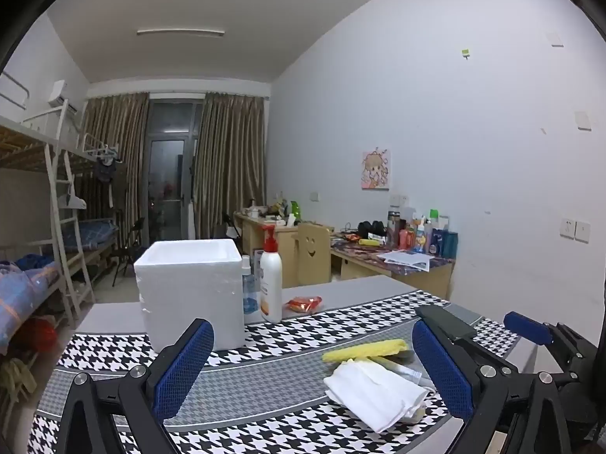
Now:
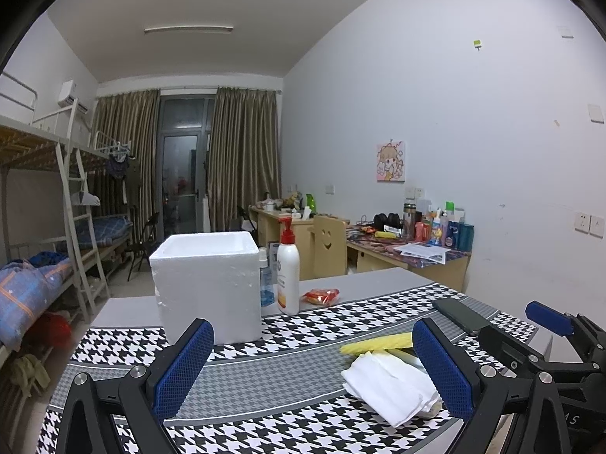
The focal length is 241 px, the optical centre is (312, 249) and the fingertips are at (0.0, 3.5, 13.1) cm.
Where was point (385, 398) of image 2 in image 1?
[369, 405]
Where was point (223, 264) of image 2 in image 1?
[207, 271]
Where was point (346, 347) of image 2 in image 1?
[329, 354]
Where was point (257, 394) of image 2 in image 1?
[241, 401]
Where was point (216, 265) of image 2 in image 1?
[200, 272]
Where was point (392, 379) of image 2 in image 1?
[375, 385]
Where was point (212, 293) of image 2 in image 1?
[196, 300]
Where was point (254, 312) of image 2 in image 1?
[237, 319]
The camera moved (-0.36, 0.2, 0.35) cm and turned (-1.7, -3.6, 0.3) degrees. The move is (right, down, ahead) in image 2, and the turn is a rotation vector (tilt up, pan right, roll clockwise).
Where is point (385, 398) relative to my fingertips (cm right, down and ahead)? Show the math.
Same point in image 1: (369, 405)
Lens distortion: too large to triangulate
Depth ≈ 21.9 cm
Right of the camera ≈ 8.1 cm
Down from the camera ≈ 16.4 cm
From the fingertips = (right, down, depth) - fingertips = (8.1, 16.4, 21.9) - (0.0, 3.5, 13.1) = (8.1, 12.9, 8.8) cm
Is that point where the fingertips would close? no
